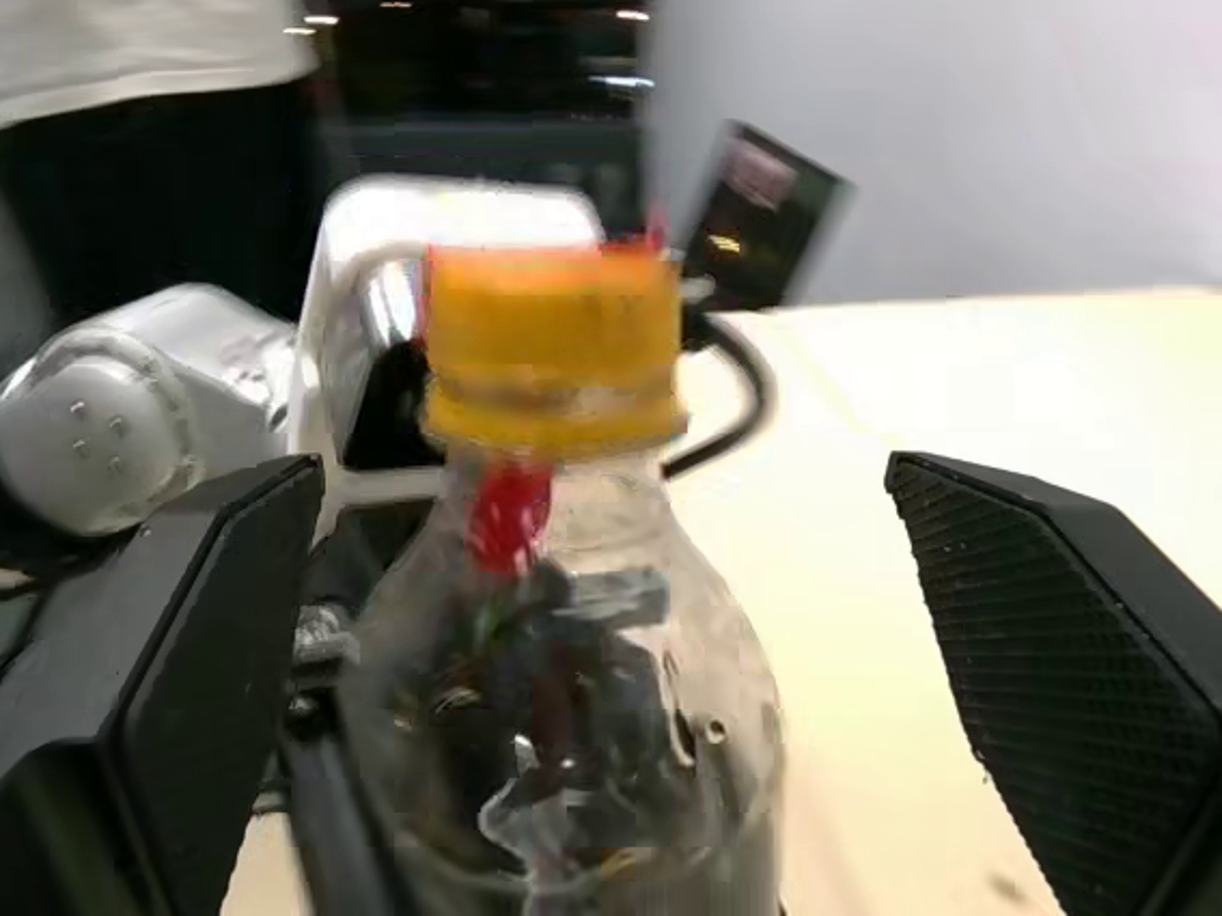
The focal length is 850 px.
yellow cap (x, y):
(554,350)
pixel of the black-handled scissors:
not in frame
